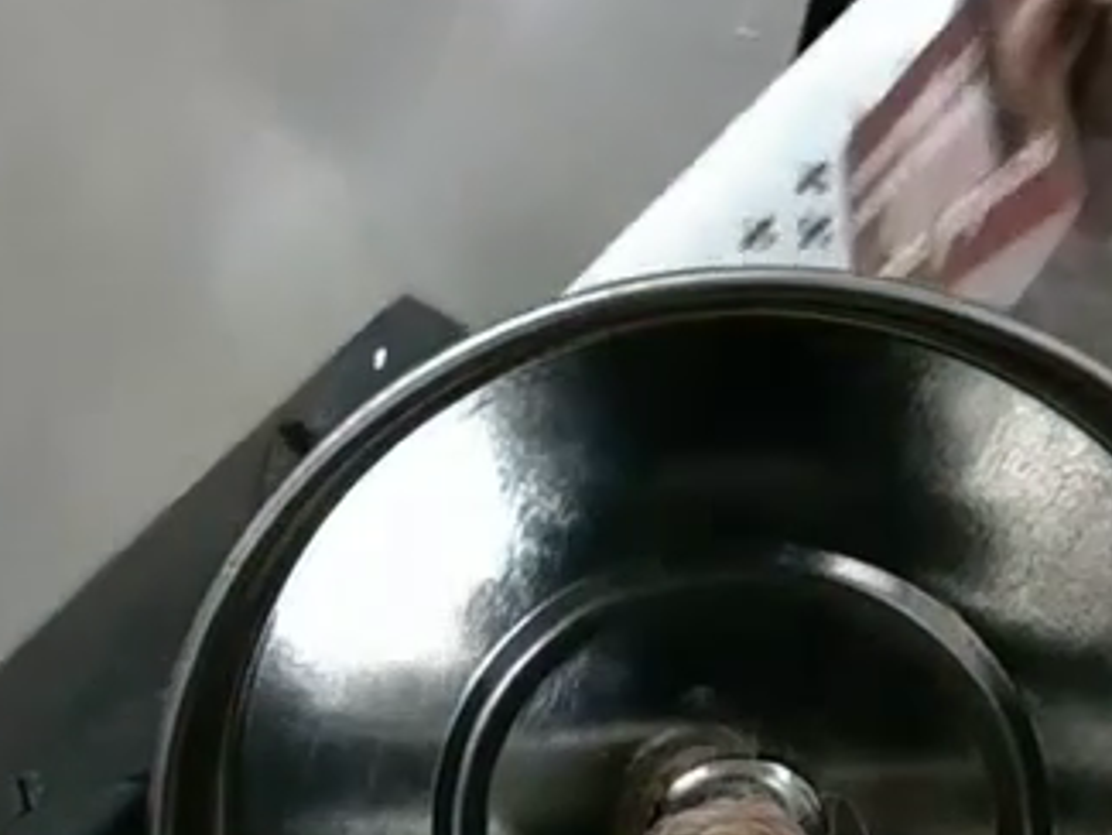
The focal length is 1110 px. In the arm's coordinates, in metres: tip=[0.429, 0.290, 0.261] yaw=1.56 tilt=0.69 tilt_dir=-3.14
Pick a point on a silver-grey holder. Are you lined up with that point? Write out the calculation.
Silver-grey holder: at (761, 747)
Going straight down, the gripper lands at: (716, 713)
Error right in the image: about 0.002 m
Error up in the image: about -0.006 m
Image right, in the arm's axes = (cos(yaw), sin(yaw)) = (cos(1.56), sin(1.56)) = (0.011, 1.000)
Image up, in the arm's axes = (-sin(yaw), cos(yaw)) = (-1.000, 0.011)
Move = error right * image right + error up * image up = 0.002 * (0.011, 1.000) + (-0.006) * (-1.000, 0.011) = (0.006, 0.002) m
New position = tip + move = (0.429, 0.290) + (0.006, 0.002) = (0.435, 0.292) m
Length of the move = sqrt(0.006^2 + 0.002^2) = 0.006 m
Lined up (within 0.02 m)? 0.006 < 0.02, so yes
